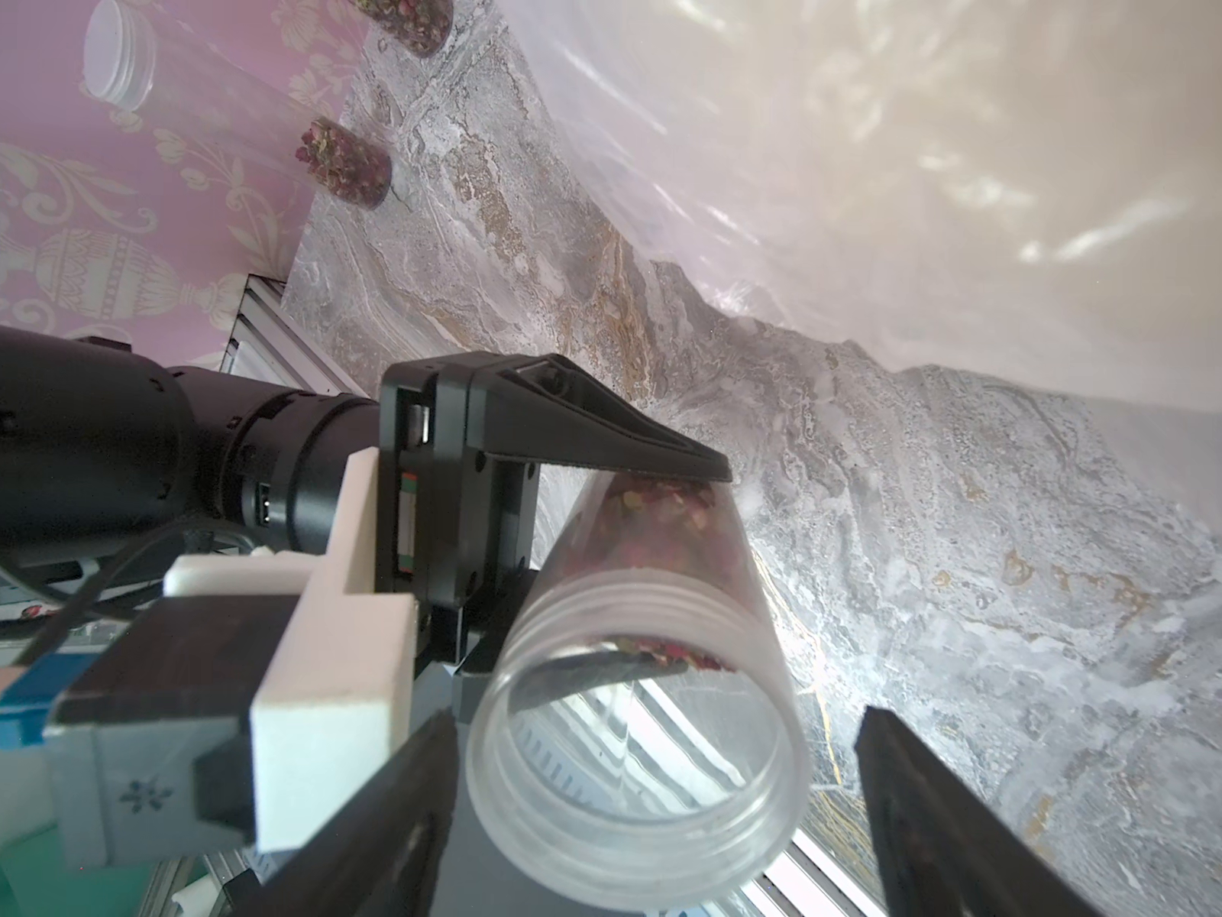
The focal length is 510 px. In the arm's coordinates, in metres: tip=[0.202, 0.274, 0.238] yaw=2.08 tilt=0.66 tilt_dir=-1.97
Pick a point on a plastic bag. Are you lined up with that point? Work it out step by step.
Plastic bag: at (1068, 196)
Spot straight below the gripper: (824, 559)
Gap right in the picture ~ 0.056 m
Gap up in the picture ~ 0.071 m
Picture right, in the arm's axes = (cos(yaw), sin(yaw)) = (cos(2.08), sin(2.08)) = (-0.487, 0.873)
Picture up, in the arm's axes = (-sin(yaw), cos(yaw)) = (-0.873, -0.487)
Move = gap right * picture right + gap up * picture up = 0.056 * (-0.487, 0.873) + 0.071 * (-0.873, -0.487) = (-0.089, 0.014) m
New position = tip + move = (0.202, 0.274) + (-0.089, 0.014) = (0.113, 0.288) m
Length of the move = sqrt((-0.089)**2 + 0.014**2) = 0.090 m
Lined up (within 0.02 m)? 0.090 >= 0.02, so no
